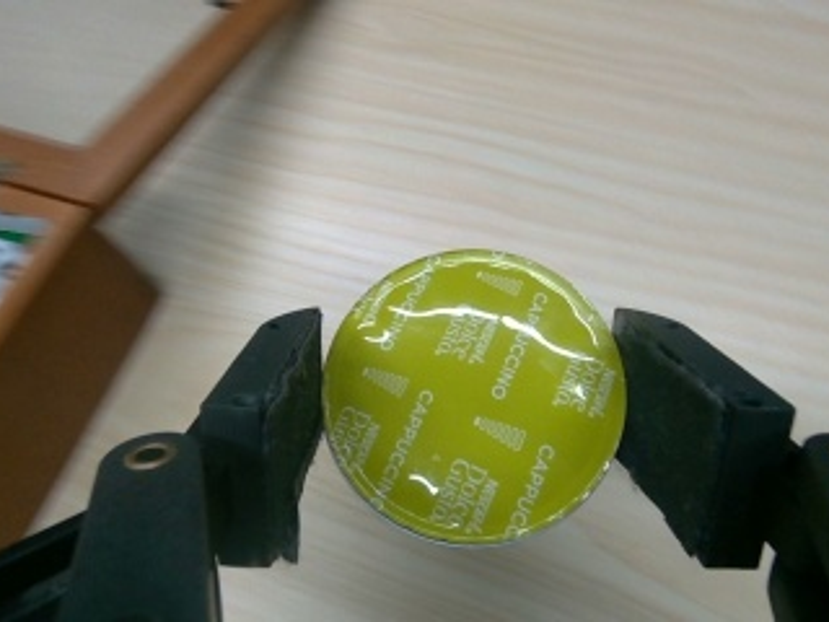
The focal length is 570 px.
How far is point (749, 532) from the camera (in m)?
0.070
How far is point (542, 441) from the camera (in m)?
0.087
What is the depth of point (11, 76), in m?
0.247
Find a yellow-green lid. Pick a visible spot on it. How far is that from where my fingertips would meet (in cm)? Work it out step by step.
Where the fingertips would meet: at (460, 343), depth ≈ 11.2 cm
Yellow-green lid: at (475, 395), depth ≈ 8.9 cm
Ahead = object depth - fingertip depth = 8.9 - 11.2 = -2.3 cm
Right of the fingertips ≈ 0.1 cm
Down from the fingertips ≈ 0.7 cm
Distance = √(ahead² + right² + down²) = √((-2.3)² + 0.1² + 0.7²) = 2.4 cm
